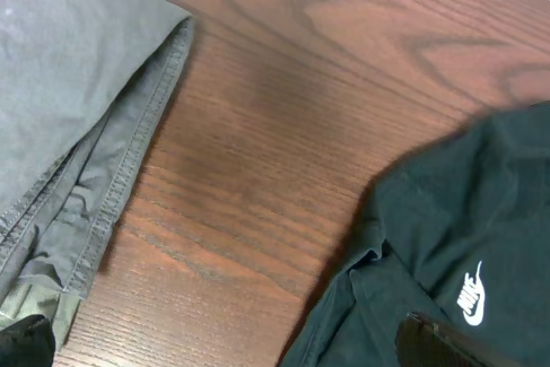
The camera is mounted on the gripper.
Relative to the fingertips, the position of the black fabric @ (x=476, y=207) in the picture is higher.
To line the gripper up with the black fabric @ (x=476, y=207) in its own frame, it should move 20.3 centimeters right and 6.1 centimeters down.
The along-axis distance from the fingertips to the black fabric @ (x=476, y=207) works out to 19.5 centimeters.
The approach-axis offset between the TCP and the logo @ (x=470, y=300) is 15.5 centimeters.
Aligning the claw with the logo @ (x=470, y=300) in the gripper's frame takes 19.3 centimeters right and 12.3 centimeters down.
